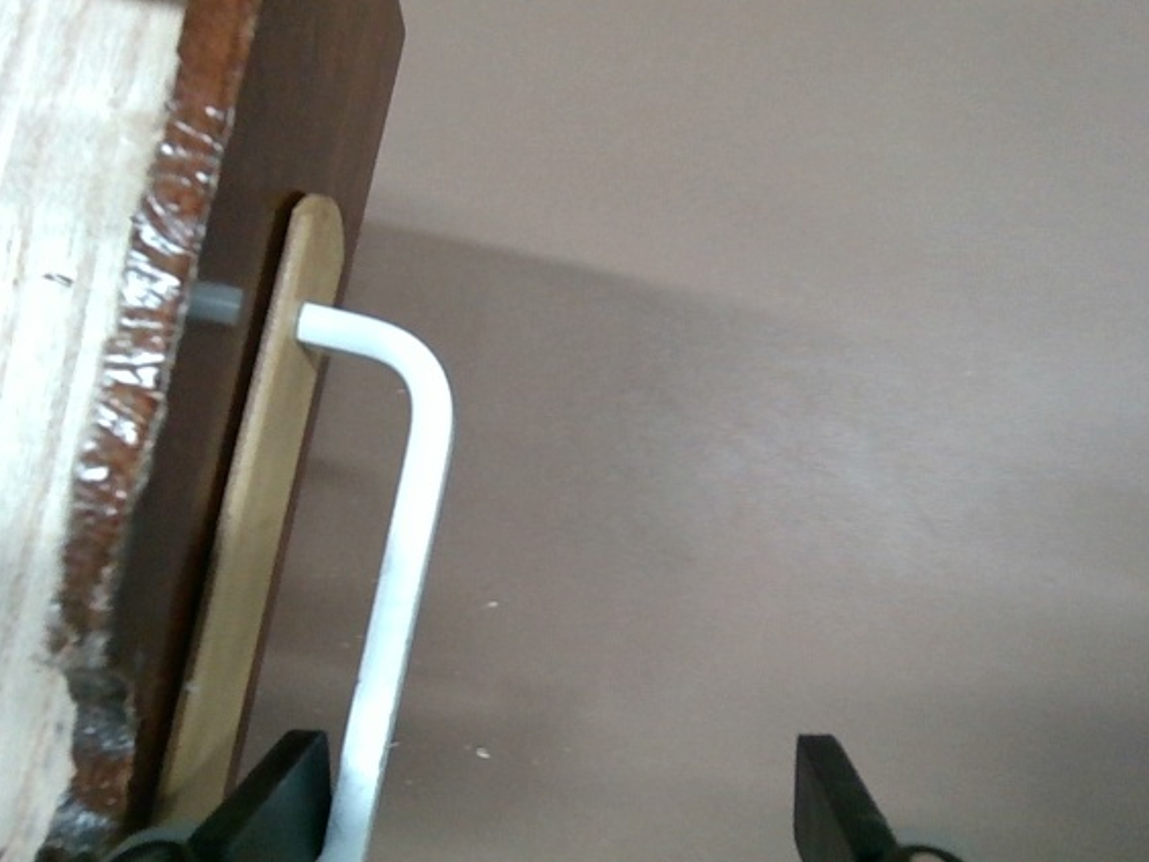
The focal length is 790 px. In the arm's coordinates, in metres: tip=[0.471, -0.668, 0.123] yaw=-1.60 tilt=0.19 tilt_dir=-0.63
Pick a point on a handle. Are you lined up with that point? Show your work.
Handle: at (396, 594)
Going straight down, the gripper lands at: (548, 671)
Gap right in the picture ≈ -0.031 m
Gap up in the picture ≈ 0.040 m
Picture right, in the arm's axes = (cos(yaw), sin(yaw)) = (cos(-1.60), sin(-1.60)) = (-0.029, -1.000)
Picture up, in the arm's axes = (-sin(yaw), cos(yaw)) = (1.000, -0.029)
Move = gap right × picture right + gap up × picture up = -0.031 × (-0.029, -1.000) + 0.040 × (1.000, -0.029) = (0.041, 0.030) m
New position = tip + move = (0.471, -0.668) + (0.041, 0.030) = (0.512, -0.638) m
Length of the move = √(0.041² + 0.030²) = 0.051 m
Lined up (within 0.02 m)? 0.051 ≥ 0.02, so no
